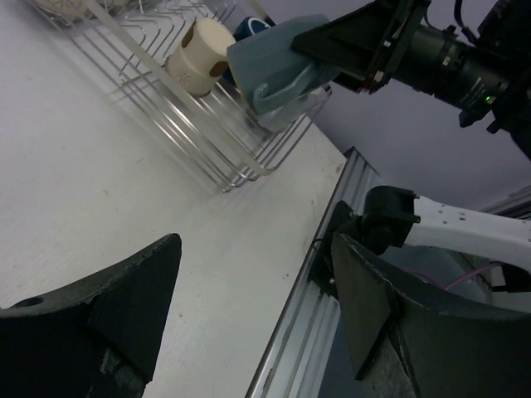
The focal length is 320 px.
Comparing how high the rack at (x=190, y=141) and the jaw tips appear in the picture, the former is higher.
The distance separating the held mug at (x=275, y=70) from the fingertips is 23.8 centimetres.
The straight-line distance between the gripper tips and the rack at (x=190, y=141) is 35.9 centimetres.
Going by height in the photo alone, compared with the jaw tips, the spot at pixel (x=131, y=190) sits higher.
